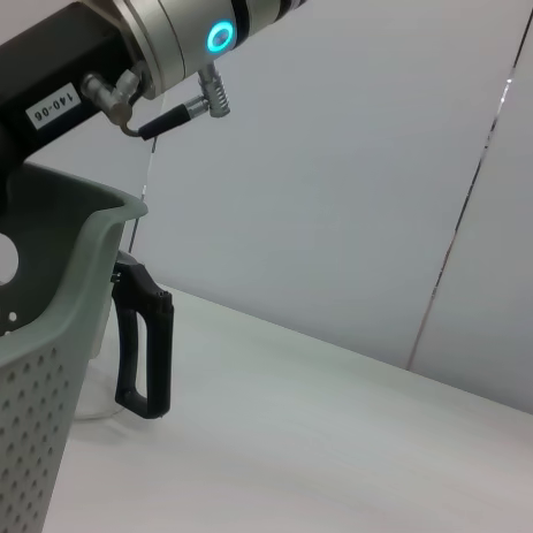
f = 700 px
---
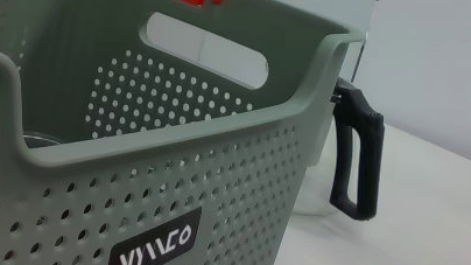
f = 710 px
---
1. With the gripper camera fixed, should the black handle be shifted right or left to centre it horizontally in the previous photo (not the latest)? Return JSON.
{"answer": "right"}
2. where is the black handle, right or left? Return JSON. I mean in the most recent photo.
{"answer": "right"}
